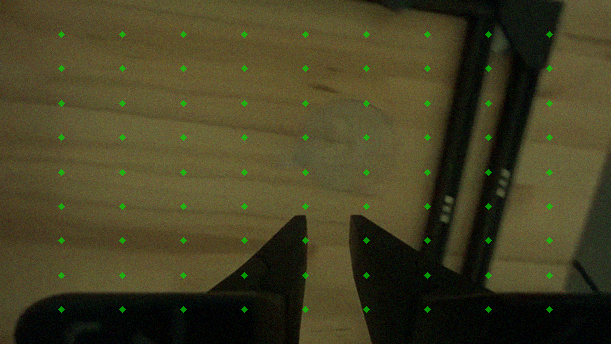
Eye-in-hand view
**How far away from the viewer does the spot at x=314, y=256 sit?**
34.0 cm.

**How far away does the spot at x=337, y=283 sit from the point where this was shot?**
34.7 cm.

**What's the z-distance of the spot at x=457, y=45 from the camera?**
30.5 cm.

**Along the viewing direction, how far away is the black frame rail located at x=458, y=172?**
31.8 cm.

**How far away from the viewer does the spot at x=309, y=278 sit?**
34.5 cm.

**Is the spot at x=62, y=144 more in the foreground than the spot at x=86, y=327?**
No.

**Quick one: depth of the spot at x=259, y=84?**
30.4 cm.

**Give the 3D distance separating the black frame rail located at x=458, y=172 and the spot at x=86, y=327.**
33.9 cm.

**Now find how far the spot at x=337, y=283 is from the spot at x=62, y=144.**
32.2 cm.

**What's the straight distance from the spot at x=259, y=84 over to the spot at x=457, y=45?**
20.2 cm.

